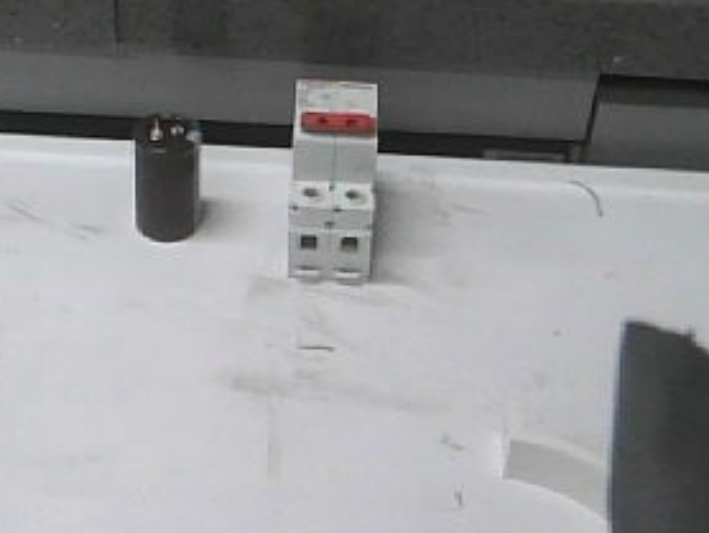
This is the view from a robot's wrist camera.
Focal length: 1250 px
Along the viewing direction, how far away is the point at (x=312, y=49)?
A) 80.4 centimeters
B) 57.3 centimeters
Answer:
B
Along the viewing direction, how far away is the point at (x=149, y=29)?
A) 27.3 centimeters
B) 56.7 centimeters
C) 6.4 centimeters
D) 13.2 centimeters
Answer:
B
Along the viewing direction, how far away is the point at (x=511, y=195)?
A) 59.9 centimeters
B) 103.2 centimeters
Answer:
A
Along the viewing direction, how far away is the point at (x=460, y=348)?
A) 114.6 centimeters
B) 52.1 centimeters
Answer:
B
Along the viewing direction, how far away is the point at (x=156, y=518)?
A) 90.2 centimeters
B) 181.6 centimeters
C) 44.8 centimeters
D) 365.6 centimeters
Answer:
C
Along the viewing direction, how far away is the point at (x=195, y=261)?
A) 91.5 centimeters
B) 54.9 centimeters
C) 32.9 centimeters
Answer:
B
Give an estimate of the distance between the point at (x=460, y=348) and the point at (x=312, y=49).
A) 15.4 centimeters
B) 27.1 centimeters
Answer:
A
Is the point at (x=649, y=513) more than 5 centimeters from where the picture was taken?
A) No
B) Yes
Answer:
B
